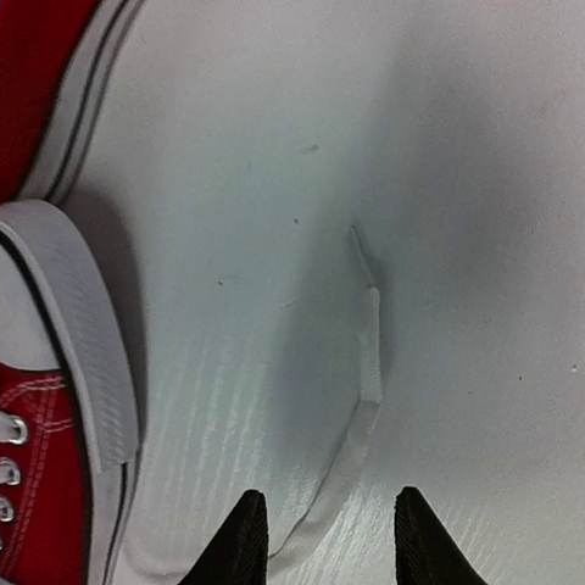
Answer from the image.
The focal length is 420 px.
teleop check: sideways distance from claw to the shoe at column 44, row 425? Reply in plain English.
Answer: Measured sideways from the fingers, the position of the shoe at column 44, row 425 is 9.2 centimetres to the left.
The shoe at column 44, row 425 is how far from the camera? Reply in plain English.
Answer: The camera sees the shoe at column 44, row 425 at a depth of 10.5 centimetres.
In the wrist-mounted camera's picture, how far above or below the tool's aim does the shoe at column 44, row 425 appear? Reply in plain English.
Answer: The gripper's vertical error to the shoe at column 44, row 425, expressed in its own frame, is 0.4 centimetres up.
